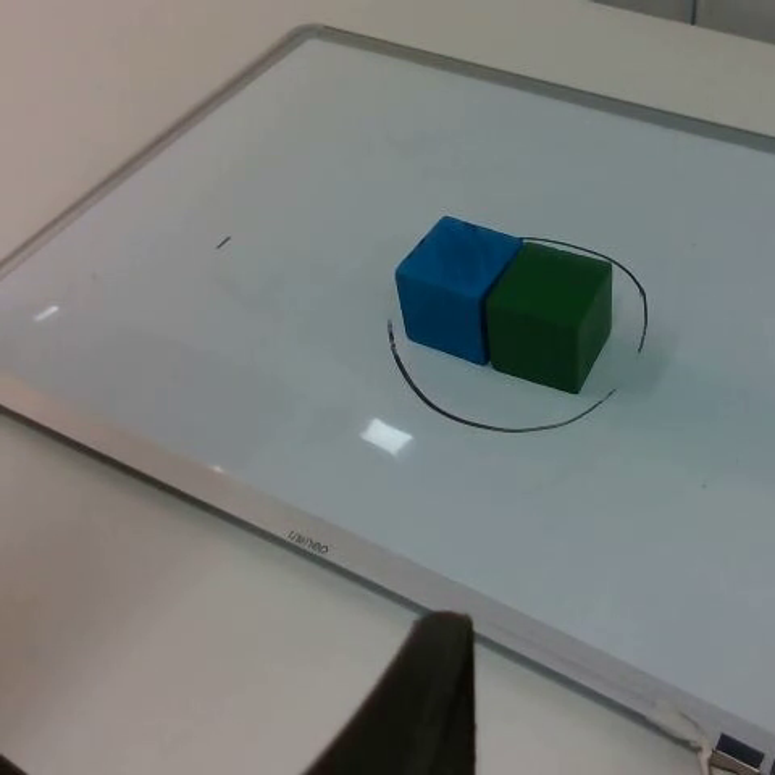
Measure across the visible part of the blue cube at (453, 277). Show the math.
True span ≈ 6.7 cm
Opposite edges: (432, 348), (469, 224)
Apparent span = √((469 − 432)² + (348 − 224)²) = 129 px
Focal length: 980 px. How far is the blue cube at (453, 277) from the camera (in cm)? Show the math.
Depth = focal length × true span / apparent span = 980 × 6.7 / 129 = 50.9 cm
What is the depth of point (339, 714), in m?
0.398
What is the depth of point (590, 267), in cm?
48.6
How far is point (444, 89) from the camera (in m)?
0.692
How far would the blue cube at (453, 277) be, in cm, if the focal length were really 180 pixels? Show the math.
Depth = focal length × true span / apparent span = 180 × 6.7 / 129 = 9.3 cm
